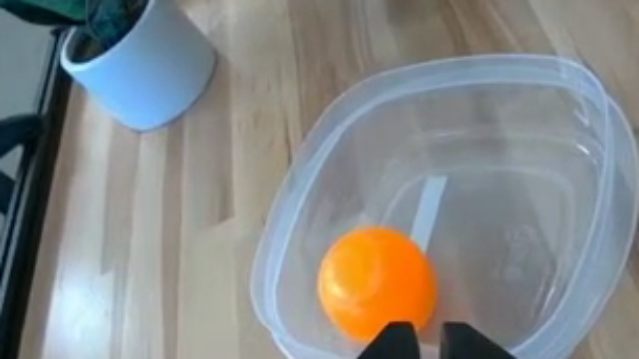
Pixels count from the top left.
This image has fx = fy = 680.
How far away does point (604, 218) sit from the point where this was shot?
295 mm
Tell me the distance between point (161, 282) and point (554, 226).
246 mm
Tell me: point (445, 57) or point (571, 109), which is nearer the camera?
point (571, 109)
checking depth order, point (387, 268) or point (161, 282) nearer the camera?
point (387, 268)
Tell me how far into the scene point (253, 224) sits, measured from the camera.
419 mm
